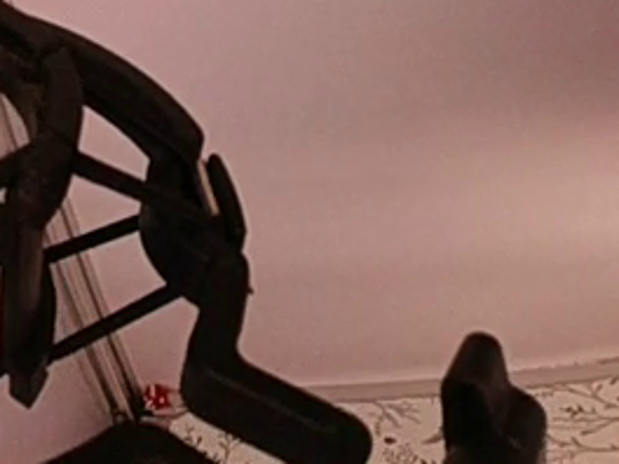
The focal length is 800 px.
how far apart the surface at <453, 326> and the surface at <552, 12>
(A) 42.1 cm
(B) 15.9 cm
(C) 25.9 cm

(C) 25.9 cm

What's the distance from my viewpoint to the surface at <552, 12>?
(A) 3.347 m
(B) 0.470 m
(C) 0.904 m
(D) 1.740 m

(B) 0.470 m

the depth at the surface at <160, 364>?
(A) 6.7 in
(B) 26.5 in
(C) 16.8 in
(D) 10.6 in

(B) 26.5 in

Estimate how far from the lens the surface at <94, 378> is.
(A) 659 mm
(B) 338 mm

(A) 659 mm

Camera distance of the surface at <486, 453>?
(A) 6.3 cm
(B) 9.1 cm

(B) 9.1 cm

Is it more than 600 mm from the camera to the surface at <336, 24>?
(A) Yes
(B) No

(B) No

